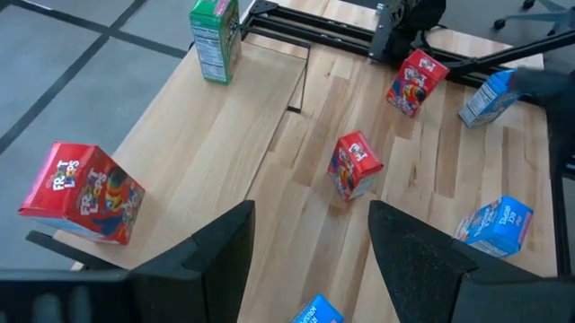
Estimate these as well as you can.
Q1. can u tell if the red-pink box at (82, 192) is left or right of gripper
Tell me briefly.
A1. The red-pink box is positioned to the gripper's left.

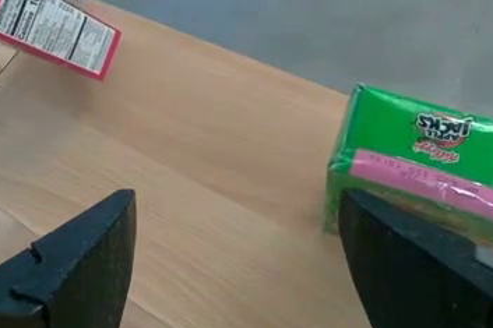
Q2. can u tell if the green box at (436, 161) is left or right of gripper
Use a full sentence.
A2. The green box at (436, 161) is positioned to the gripper's right.

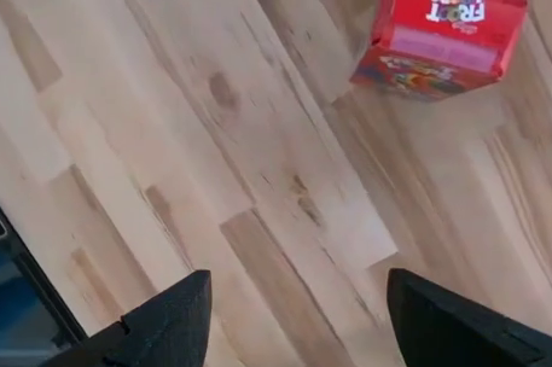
Q3. can u tell if the red box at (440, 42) is left or right of gripper
Tell me briefly.
A3. The red box is positioned to the gripper's right.

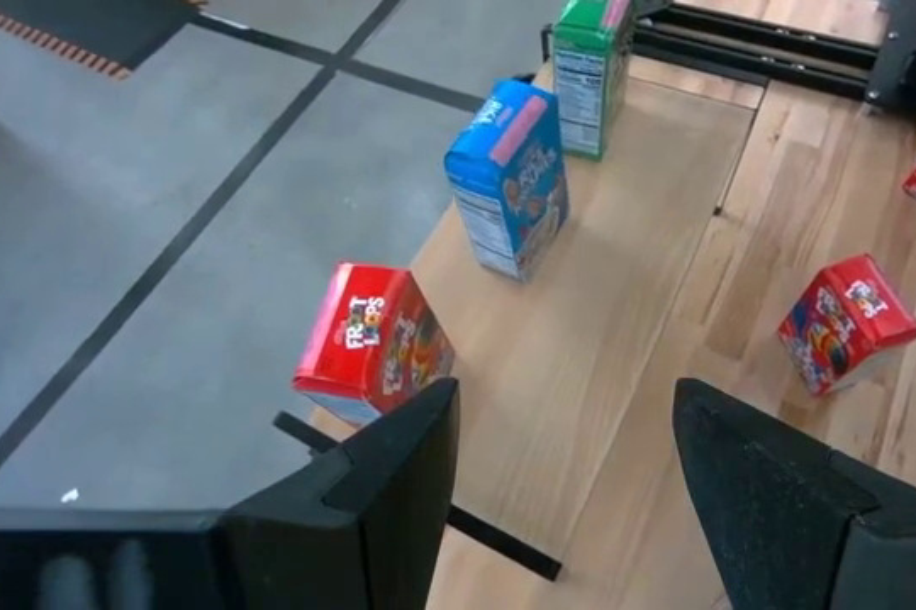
Q4. can u tell if the red box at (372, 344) is left or right of gripper
Tell me briefly.
A4. The red box is positioned to the gripper's left.

